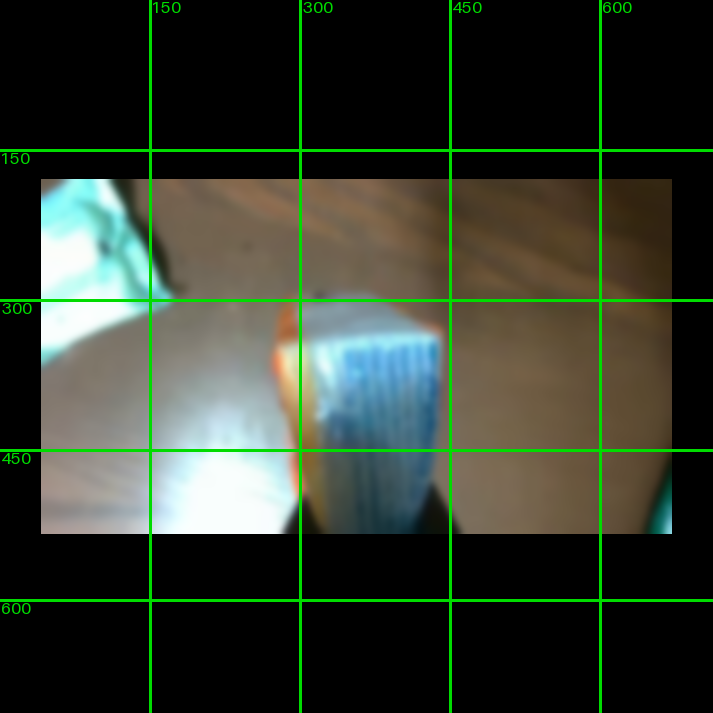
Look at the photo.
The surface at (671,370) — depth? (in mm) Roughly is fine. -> 249 millimeters
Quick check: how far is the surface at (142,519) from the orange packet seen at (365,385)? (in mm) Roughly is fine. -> 253 millimeters
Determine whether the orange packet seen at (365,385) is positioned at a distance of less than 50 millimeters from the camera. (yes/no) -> No
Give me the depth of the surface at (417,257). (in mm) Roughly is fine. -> 247 millimeters
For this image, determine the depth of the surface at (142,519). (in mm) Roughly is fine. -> 264 millimeters
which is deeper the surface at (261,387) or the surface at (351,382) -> The surface at (261,387)
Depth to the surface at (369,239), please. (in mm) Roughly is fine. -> 246 millimeters
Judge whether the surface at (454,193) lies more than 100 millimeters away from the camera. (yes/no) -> Yes
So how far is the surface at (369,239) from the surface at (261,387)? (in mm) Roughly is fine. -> 103 millimeters
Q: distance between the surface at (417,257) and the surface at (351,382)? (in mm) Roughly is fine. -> 192 millimeters
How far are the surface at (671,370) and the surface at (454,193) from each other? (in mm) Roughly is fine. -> 160 millimeters
